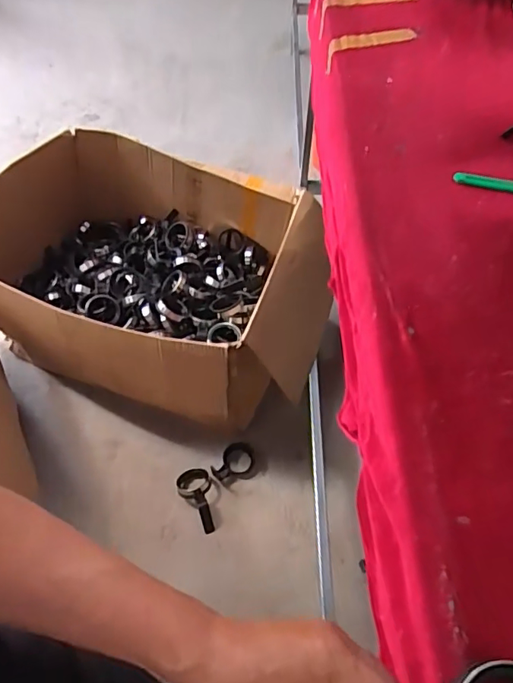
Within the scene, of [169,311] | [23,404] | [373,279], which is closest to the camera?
[373,279]

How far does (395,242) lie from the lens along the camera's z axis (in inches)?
21.23

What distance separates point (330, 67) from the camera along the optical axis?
2.659 ft

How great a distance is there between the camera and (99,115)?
1.827 meters

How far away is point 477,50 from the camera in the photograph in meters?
0.769

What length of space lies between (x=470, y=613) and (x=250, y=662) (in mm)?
152

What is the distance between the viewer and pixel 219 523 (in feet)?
3.441

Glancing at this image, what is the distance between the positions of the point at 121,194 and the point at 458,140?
35.84 inches

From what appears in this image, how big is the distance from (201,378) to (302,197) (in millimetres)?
472

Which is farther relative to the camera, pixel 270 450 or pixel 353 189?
pixel 270 450

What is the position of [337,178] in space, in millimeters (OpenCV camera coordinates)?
(112, -224, 687)

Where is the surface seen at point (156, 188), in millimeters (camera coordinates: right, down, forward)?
(-253, -389, 1276)

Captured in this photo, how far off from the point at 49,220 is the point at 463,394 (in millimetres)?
1212

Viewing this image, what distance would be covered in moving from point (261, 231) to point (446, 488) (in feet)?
3.193

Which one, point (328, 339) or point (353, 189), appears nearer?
point (353, 189)

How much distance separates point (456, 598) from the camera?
13.65 inches

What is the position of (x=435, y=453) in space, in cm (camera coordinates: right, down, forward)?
(14.5, 9.1, 40.6)

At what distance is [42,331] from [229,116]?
1156mm

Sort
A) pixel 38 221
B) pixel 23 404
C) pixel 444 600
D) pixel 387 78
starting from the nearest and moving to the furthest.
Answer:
1. pixel 444 600
2. pixel 387 78
3. pixel 23 404
4. pixel 38 221

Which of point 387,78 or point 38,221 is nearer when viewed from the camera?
point 387,78

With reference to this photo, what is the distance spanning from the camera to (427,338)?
0.470m

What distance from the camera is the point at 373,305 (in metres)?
0.504

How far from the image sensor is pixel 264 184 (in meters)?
1.181
